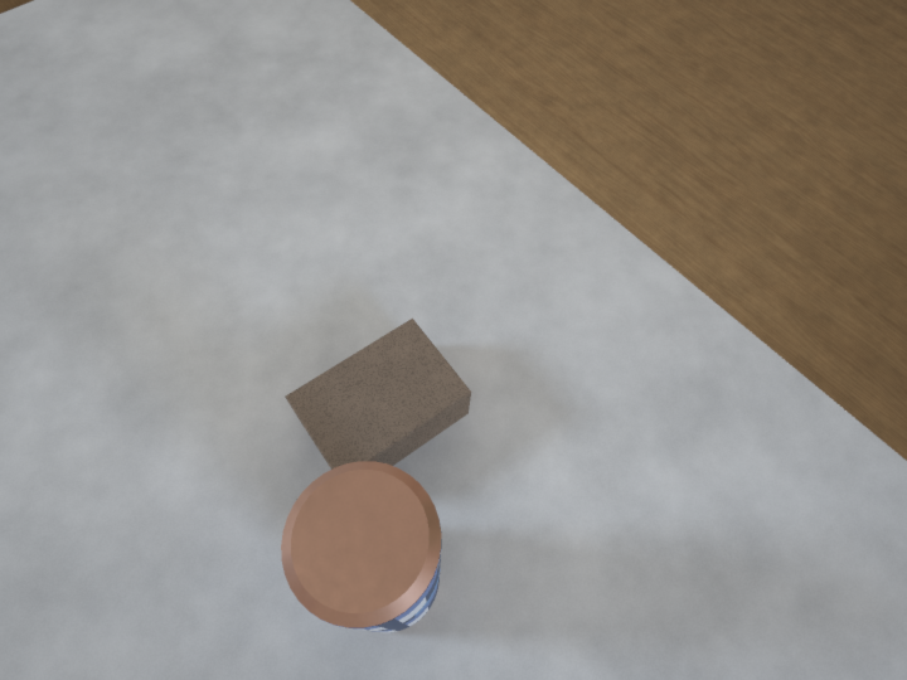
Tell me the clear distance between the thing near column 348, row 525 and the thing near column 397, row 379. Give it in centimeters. 2
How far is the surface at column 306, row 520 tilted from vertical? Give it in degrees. 90
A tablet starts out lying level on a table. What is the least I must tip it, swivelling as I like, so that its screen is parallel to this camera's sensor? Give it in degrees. 27
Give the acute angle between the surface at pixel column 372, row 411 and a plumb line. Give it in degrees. 90
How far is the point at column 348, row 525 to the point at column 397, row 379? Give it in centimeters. 14
